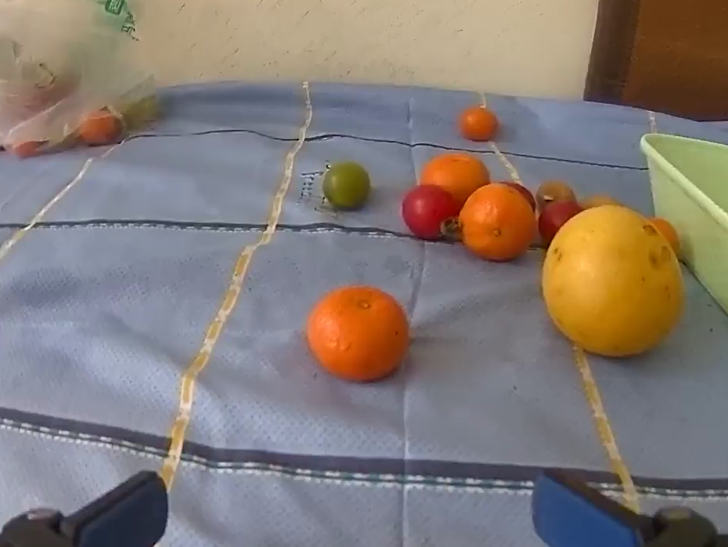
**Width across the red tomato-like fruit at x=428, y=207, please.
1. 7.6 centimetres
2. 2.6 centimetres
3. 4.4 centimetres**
2

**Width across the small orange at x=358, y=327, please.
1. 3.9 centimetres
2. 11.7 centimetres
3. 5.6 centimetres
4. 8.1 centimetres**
1

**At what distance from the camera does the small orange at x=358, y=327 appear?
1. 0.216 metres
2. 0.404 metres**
1

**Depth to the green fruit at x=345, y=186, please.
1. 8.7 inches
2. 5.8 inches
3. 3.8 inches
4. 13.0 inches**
4

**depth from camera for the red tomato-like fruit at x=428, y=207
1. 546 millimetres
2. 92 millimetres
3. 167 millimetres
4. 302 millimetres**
4

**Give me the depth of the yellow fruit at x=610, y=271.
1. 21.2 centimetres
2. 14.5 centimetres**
1

